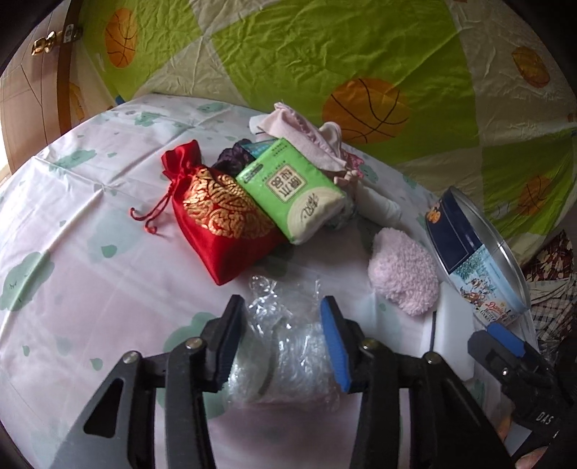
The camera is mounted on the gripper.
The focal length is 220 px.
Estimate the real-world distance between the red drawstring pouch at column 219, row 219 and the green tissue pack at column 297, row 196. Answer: Approx. 5.5 centimetres
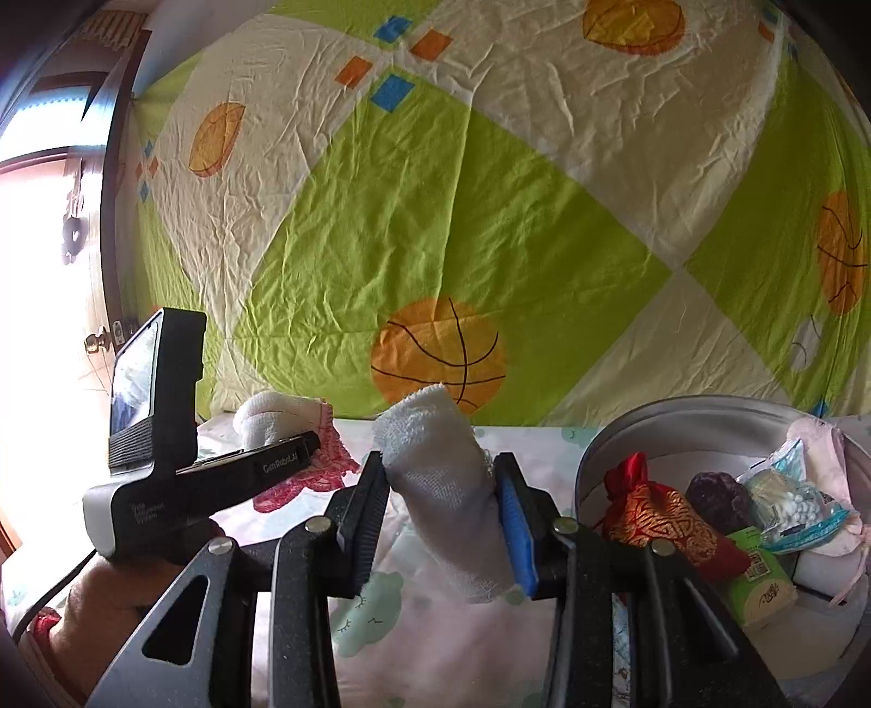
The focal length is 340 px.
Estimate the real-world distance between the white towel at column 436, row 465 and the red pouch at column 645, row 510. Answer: Approx. 12.2 centimetres
